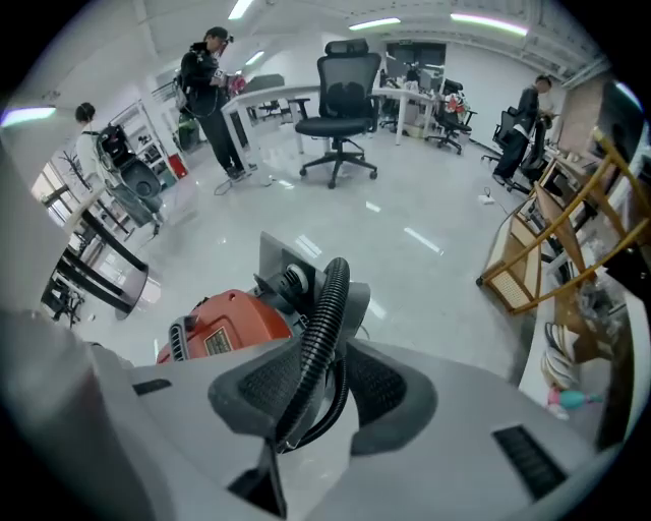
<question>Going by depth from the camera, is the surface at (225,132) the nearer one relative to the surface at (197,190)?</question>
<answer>yep</answer>
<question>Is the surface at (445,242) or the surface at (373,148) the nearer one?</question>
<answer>the surface at (445,242)</answer>
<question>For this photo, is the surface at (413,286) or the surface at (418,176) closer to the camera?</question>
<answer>the surface at (413,286)</answer>
